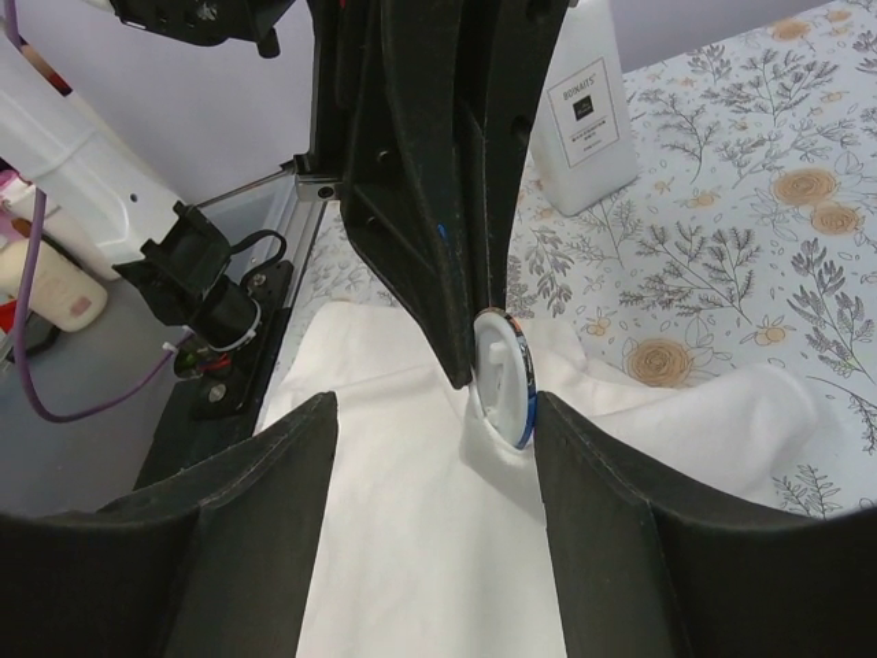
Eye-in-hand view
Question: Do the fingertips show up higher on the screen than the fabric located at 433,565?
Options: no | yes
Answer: yes

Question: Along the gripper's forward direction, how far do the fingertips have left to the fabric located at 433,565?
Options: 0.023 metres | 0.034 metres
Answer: 0.023 metres

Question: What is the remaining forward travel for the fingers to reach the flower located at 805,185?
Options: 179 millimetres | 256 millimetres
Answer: 256 millimetres

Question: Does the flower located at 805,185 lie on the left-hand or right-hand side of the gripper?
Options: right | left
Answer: right

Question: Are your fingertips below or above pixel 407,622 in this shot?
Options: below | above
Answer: above

